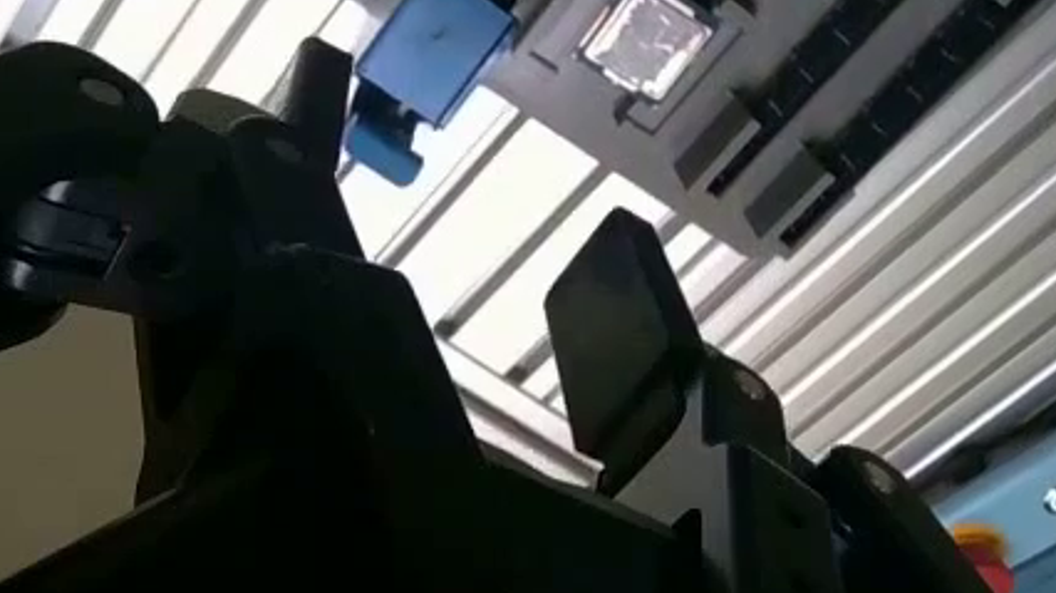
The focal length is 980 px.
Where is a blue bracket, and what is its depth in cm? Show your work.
Position in the image: (447, 31)
Endpoints: (373, 43), (460, 105)
Size in pixels = √((460 - 373)² + (105 - 43)²) = 107 px
True size ≈ 2.0 cm
Depth = focal length · true size / size in pixels = 980 · 2.0 / 107 = 18.3 cm
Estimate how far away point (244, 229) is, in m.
0.101
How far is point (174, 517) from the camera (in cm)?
7.1
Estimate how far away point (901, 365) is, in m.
0.417
